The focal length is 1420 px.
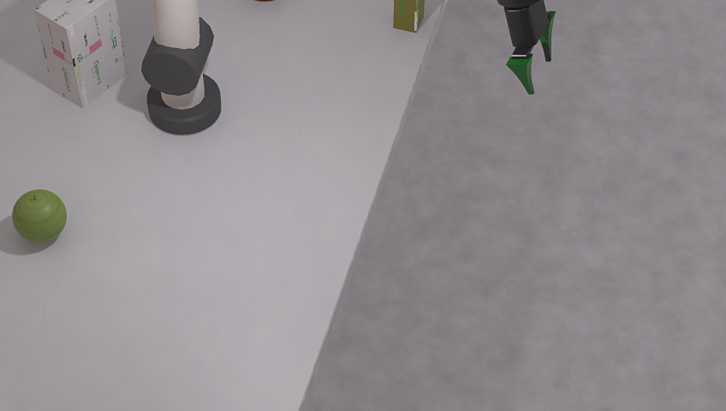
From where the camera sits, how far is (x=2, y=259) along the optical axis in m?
2.020

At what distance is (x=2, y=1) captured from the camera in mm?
2384

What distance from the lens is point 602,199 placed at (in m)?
3.179

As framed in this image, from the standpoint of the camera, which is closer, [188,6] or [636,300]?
[188,6]

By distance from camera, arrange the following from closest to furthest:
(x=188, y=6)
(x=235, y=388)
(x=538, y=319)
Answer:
(x=235, y=388) < (x=188, y=6) < (x=538, y=319)

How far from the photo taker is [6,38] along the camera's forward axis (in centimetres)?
232.4

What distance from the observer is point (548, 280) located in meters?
3.028

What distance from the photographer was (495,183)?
3.208 m

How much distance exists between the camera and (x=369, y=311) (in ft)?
9.751

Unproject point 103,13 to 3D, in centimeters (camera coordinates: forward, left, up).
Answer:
(214.4, 39.2, 29.0)

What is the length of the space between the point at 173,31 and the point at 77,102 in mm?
257

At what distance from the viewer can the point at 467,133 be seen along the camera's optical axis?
3312mm

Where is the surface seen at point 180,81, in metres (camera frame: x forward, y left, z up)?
(2.103, 0.270, 0.183)

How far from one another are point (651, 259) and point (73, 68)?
1.436 metres

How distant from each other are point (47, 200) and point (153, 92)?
28.0 centimetres

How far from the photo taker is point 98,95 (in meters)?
2.233

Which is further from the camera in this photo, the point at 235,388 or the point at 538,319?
the point at 538,319

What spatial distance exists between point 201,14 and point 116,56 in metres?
0.204

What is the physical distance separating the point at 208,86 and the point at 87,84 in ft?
0.611

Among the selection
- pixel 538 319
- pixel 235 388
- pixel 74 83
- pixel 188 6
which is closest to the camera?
pixel 235 388

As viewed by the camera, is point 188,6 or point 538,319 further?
point 538,319

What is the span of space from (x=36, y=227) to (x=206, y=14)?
0.545m

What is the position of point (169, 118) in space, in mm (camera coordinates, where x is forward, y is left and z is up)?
(2158, 294, 132)
